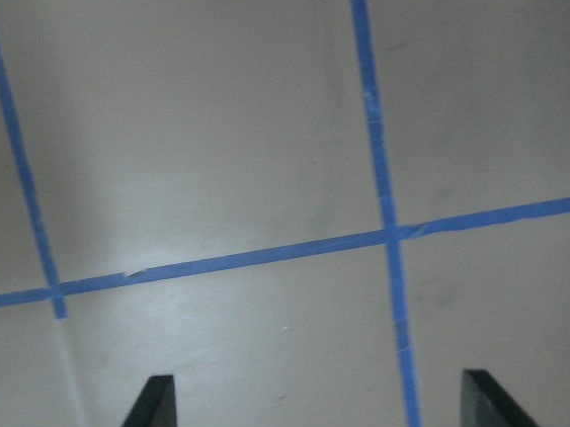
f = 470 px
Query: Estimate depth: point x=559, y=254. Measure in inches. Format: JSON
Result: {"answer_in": 12.6}
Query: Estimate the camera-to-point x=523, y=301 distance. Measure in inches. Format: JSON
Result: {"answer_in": 12.9}
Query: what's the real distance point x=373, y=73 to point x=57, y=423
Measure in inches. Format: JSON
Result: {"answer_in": 13.9}
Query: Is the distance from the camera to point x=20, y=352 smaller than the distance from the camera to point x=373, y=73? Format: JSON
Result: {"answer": false}
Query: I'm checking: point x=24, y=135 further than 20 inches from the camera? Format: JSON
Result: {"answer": false}
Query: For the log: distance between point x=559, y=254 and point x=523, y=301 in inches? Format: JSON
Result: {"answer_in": 1.5}
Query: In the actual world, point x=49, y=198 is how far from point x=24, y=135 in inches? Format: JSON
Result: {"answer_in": 1.8}
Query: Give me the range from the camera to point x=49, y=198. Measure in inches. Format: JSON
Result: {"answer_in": 13.1}
